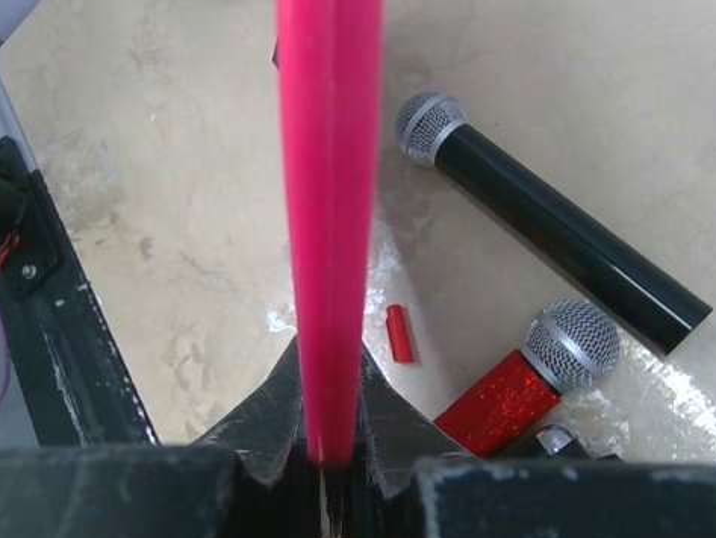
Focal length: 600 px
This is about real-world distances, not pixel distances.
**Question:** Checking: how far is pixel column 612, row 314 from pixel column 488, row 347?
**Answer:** ~3.1 in

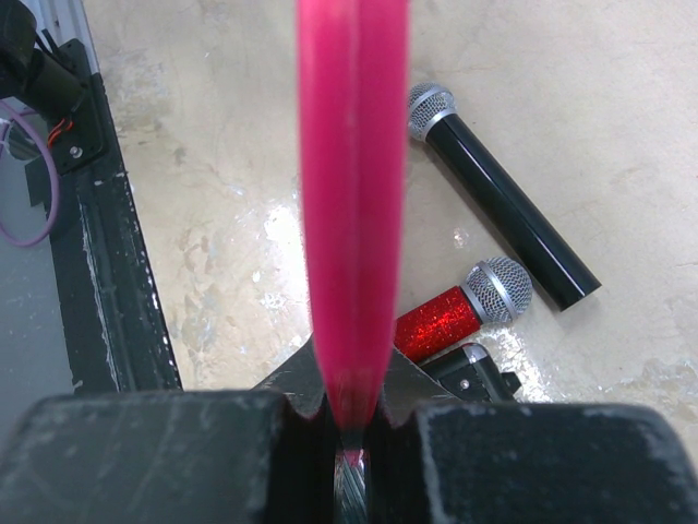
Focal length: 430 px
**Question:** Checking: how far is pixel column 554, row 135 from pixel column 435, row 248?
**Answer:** ~5.7 in

